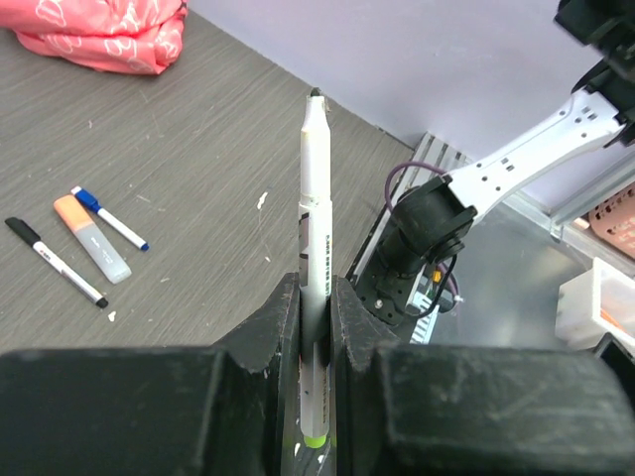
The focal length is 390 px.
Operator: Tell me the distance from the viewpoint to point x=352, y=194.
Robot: Roughly 23.5 in
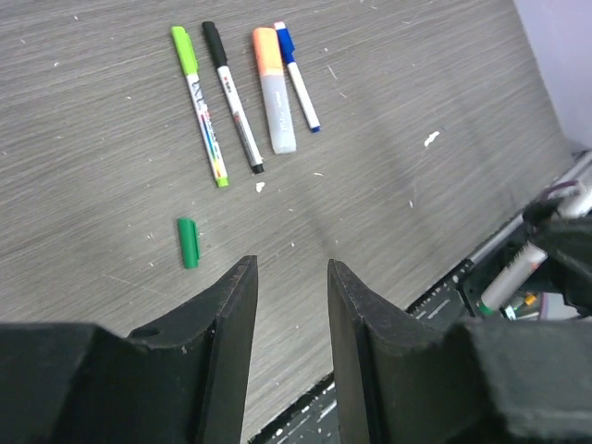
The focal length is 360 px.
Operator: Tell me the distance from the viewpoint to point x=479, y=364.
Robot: Roughly 1.4 in
